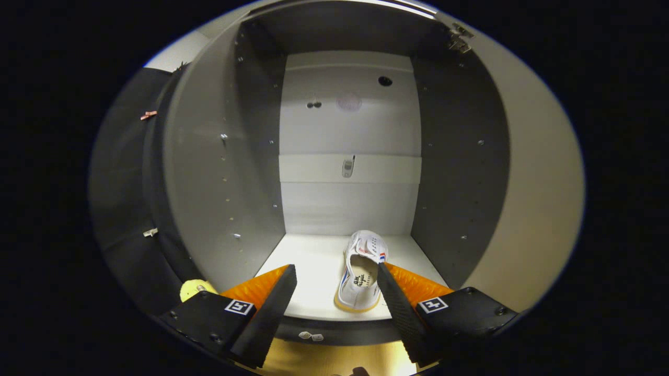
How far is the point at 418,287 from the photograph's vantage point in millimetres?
93

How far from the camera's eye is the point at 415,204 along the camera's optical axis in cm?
39.4

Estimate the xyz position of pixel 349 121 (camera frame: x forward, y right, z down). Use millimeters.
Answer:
(358, 26, -193)

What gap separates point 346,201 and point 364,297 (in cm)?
26.0

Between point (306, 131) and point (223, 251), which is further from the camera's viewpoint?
point (306, 131)

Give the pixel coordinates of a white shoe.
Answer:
(360,271)

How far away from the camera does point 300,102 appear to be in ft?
1.155

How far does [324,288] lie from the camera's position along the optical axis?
232mm

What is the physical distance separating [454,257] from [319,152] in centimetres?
36.6

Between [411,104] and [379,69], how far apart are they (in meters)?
0.140

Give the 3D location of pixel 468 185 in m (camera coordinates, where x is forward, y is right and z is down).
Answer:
(0.196, 0.188, -0.015)

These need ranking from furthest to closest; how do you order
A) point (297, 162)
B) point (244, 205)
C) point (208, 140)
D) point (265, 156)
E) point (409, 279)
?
point (297, 162) > point (265, 156) > point (244, 205) > point (208, 140) > point (409, 279)

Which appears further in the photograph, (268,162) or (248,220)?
(268,162)

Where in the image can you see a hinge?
(460,39)

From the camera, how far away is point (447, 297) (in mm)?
65

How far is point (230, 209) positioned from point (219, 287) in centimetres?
13.4

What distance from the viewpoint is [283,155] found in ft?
1.268

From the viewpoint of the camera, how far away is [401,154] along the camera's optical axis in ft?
1.208

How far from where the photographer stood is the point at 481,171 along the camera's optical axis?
6.54 inches

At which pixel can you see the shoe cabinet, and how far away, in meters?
(350, 130), 0.364 meters
